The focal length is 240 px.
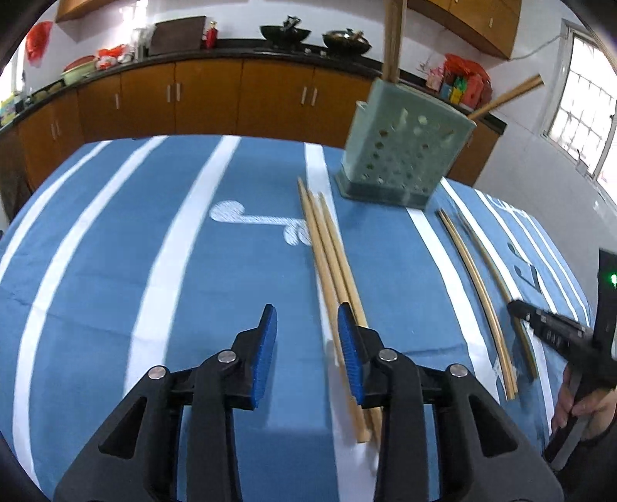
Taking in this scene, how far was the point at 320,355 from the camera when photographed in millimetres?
146

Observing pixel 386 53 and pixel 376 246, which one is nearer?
pixel 386 53

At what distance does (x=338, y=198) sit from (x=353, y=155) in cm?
5.4

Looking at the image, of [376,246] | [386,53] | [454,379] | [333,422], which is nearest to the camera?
[454,379]

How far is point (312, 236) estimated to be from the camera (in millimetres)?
217

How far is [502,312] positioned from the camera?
20.2 cm

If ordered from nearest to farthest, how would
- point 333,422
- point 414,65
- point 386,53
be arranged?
1. point 333,422
2. point 386,53
3. point 414,65

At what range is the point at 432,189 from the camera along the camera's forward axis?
27.9 centimetres

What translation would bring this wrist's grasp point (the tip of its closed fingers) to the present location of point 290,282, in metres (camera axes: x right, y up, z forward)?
(-0.013, 0.010, 0.051)

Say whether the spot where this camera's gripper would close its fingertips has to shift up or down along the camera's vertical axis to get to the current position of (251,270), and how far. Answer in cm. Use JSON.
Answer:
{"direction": "up", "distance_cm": 2.0}

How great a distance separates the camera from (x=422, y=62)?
53.13 inches

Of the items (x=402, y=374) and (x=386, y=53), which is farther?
(x=386, y=53)

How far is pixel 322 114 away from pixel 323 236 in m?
1.263

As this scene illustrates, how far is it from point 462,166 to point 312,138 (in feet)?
4.027

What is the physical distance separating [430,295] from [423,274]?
0.084 ft

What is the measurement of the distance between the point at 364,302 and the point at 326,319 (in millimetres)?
37

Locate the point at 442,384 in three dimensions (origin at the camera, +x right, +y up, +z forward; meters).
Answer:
(0.048, -0.047, 0.065)

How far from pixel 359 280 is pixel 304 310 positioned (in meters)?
0.057

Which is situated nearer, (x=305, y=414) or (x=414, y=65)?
(x=305, y=414)

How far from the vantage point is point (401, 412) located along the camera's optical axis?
5.1cm

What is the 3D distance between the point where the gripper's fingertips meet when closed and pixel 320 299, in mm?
47

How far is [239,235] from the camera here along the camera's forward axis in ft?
0.669

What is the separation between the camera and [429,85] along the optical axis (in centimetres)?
145.9

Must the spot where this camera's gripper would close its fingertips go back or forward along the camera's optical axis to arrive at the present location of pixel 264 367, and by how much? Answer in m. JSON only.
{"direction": "back", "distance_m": 0.046}

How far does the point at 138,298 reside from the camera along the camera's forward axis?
0.463 ft

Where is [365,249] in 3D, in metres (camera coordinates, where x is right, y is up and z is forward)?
(0.055, 0.001, 0.224)

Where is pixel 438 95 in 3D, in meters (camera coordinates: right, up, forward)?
(1.103, 1.310, 1.463)
